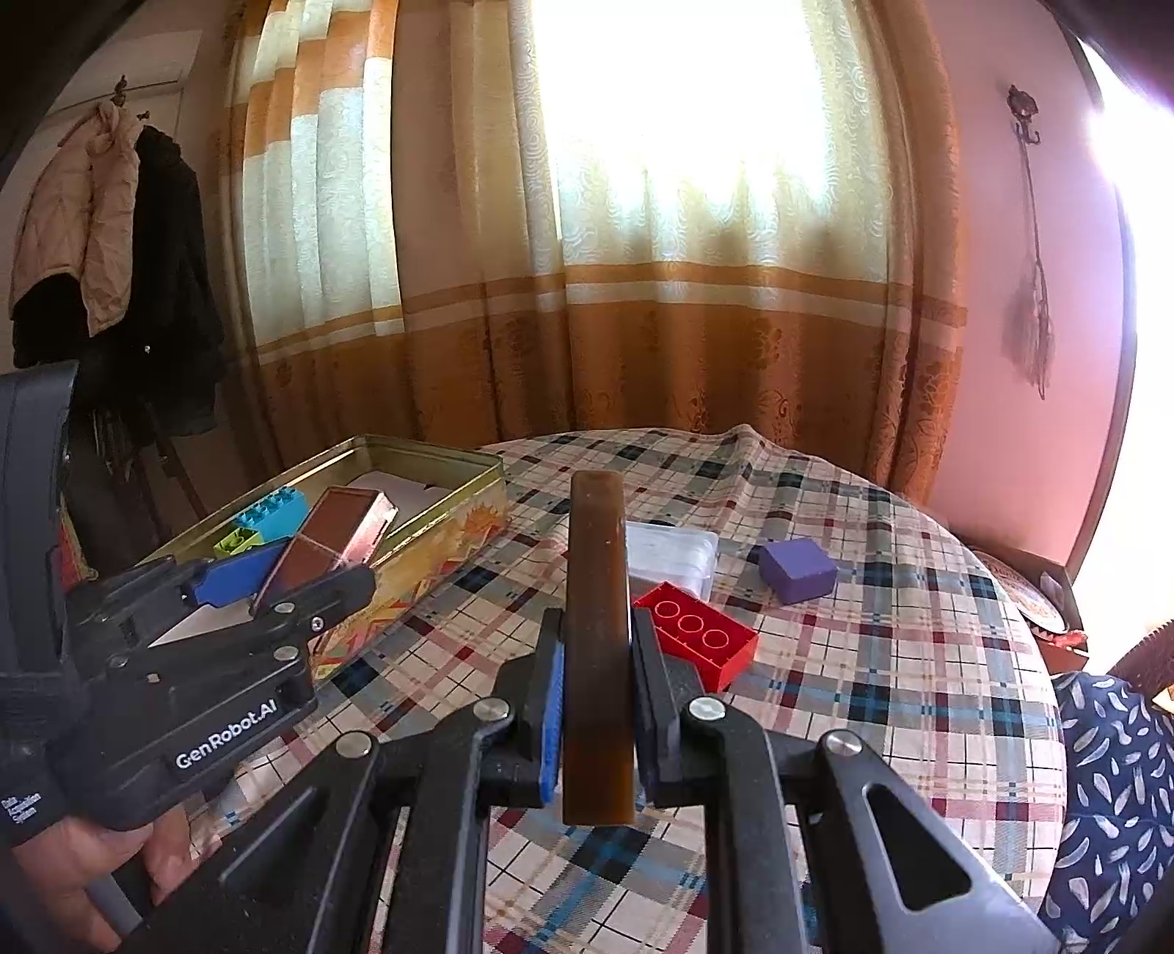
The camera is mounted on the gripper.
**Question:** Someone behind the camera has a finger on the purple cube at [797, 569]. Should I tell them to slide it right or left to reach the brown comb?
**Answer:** Left

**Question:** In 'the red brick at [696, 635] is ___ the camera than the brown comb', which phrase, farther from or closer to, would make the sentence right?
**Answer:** Farther from

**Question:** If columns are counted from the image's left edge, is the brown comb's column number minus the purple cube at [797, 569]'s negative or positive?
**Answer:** Negative

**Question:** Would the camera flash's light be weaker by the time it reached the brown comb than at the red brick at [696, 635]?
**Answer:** No

